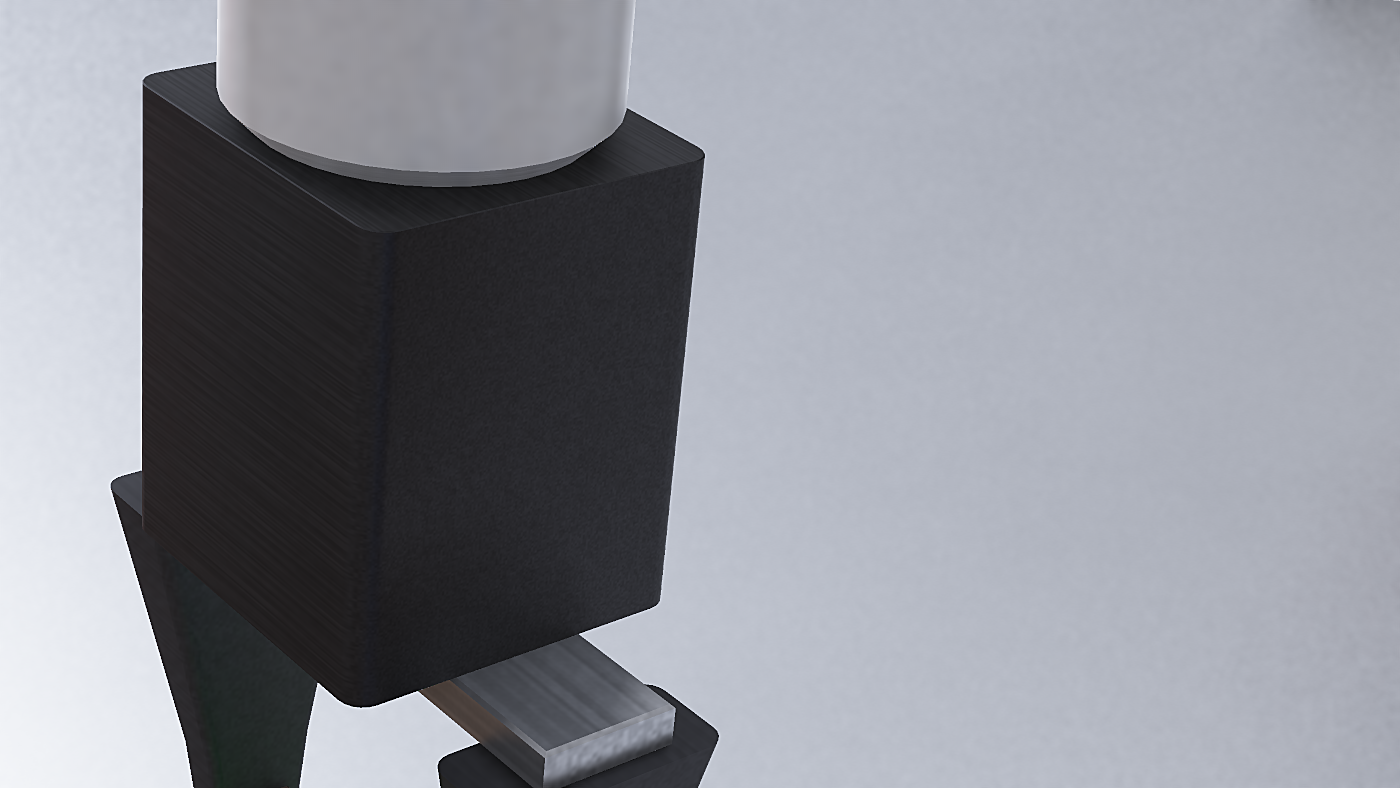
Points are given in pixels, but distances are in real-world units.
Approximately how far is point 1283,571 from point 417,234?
471mm

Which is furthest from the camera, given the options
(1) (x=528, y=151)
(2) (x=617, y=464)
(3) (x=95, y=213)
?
(3) (x=95, y=213)

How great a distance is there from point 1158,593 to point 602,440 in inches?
16.35

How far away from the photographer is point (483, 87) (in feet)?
0.95

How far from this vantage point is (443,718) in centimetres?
67.6

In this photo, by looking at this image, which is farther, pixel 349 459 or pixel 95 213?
pixel 95 213

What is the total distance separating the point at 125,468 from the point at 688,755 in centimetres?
47.7

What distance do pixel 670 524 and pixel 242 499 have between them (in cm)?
42.5

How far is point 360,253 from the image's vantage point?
0.29 metres

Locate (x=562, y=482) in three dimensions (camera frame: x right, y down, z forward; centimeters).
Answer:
(-1.6, 1.0, 31.9)

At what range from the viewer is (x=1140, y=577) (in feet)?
2.36

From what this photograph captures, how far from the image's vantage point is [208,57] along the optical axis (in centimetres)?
99.3

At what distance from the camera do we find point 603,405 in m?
0.32

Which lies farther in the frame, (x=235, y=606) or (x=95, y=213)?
(x=95, y=213)

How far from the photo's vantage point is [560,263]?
0.30 m

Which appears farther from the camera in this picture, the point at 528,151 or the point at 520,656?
the point at 520,656

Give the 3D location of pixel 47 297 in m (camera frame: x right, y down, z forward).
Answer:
(-0.200, -0.030, 0.852)

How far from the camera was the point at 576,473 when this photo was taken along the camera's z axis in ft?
1.05

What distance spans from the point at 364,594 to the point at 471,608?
0.62 inches

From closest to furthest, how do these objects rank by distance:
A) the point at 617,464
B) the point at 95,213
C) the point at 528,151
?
the point at 528,151 < the point at 617,464 < the point at 95,213

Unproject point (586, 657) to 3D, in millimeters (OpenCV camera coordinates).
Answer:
(-13, 31, 327)

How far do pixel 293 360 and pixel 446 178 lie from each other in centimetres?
2.7

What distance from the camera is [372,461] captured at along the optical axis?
299mm
